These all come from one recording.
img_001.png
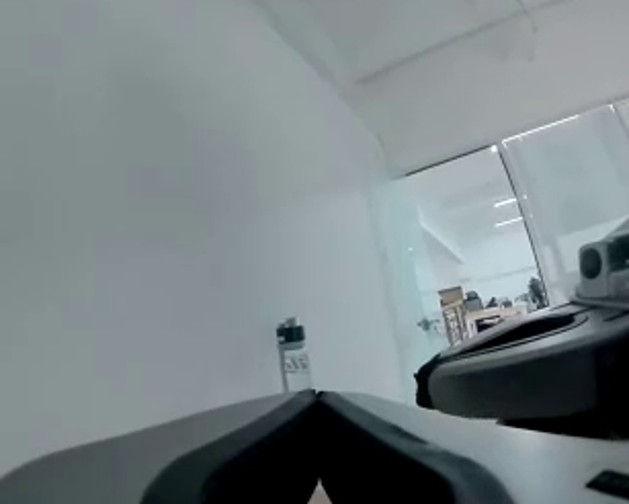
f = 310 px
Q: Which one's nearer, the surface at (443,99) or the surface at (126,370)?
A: The surface at (126,370)
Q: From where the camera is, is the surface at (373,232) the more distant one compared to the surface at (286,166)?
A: Yes
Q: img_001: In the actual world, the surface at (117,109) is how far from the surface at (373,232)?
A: 139.8 centimetres
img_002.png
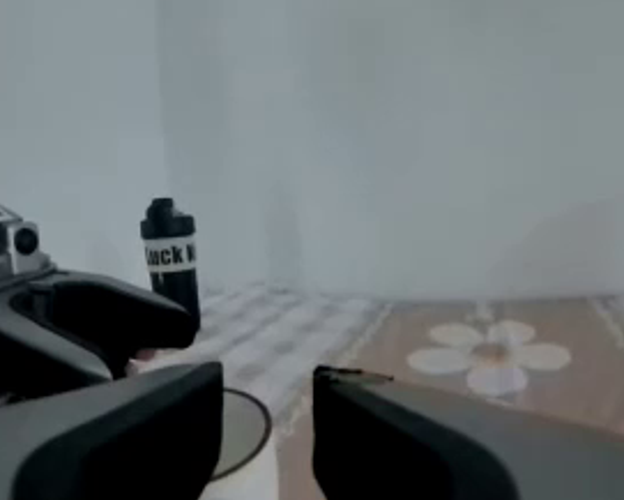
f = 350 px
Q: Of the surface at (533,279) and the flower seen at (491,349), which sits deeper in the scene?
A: The surface at (533,279)
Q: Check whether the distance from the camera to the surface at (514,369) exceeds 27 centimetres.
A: Yes
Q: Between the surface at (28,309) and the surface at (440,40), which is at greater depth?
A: The surface at (440,40)
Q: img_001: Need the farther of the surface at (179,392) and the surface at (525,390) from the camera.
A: The surface at (179,392)
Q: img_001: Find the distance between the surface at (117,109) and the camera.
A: 55.8 centimetres
